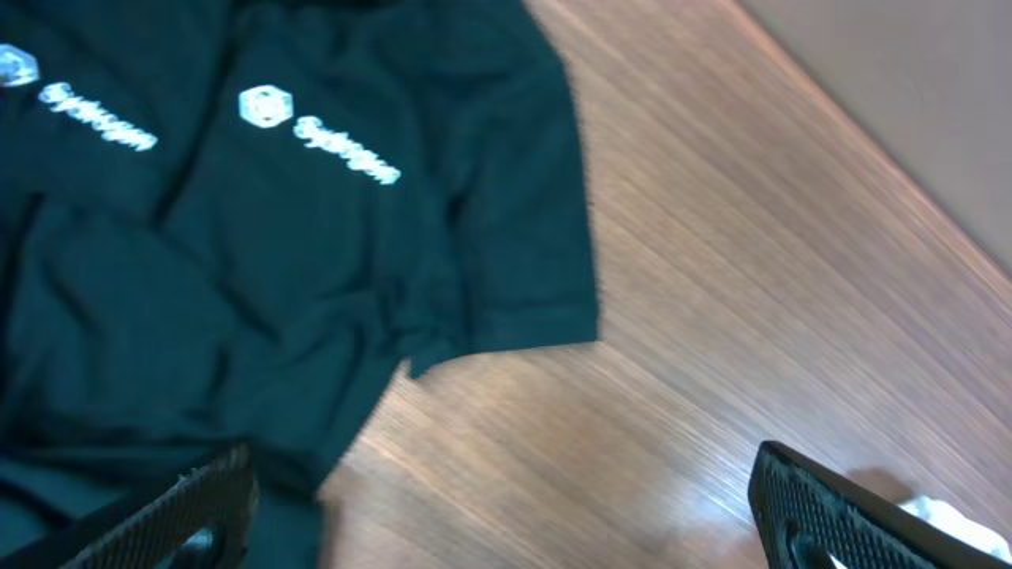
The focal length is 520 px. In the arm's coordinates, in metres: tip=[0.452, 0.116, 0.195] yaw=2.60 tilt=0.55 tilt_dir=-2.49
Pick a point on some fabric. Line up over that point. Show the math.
Fabric: at (293, 204)
Spot straight below the gripper: (428, 367)
Offset right in the image ≈ -0.073 m
Offset up in the image ≈ 0.087 m
Image right, in the arm's axes = (cos(yaw), sin(yaw)) = (cos(2.60), sin(2.60)) = (-0.857, 0.516)
Image up, in the arm's axes = (-sin(yaw), cos(yaw)) = (-0.516, -0.857)
Move = offset right · image right + offset up · image up = -0.073 · (-0.857, 0.516) + 0.087 · (-0.516, -0.857) = (0.018, -0.112) m
Goal = tip + move = (0.452, 0.116) + (0.018, -0.112) = (0.470, 0.004) m
Length of the move = √(0.018² + (-0.112)²) = 0.113 m
Lined up to begin with (within 0.02 m)? 0.113 ≥ 0.02, so no
